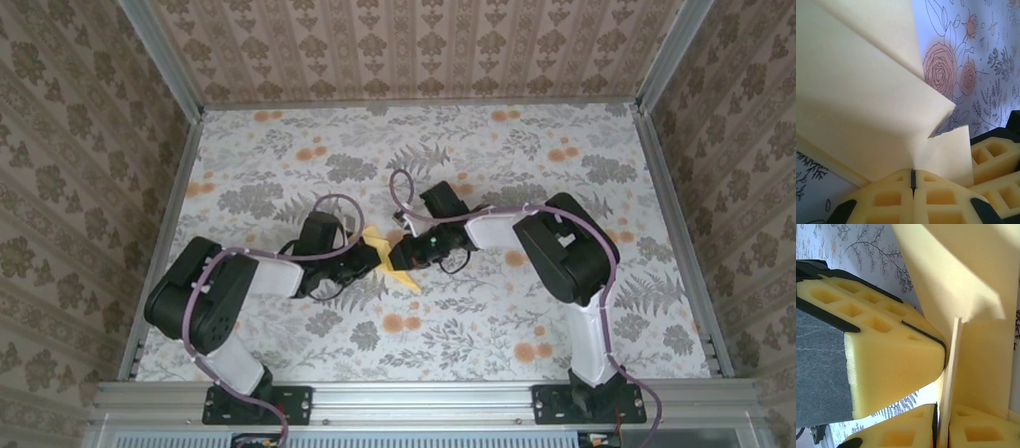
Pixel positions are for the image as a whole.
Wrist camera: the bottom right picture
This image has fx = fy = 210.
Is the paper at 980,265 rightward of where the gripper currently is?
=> Yes
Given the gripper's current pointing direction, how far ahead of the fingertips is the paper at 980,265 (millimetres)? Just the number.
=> 13
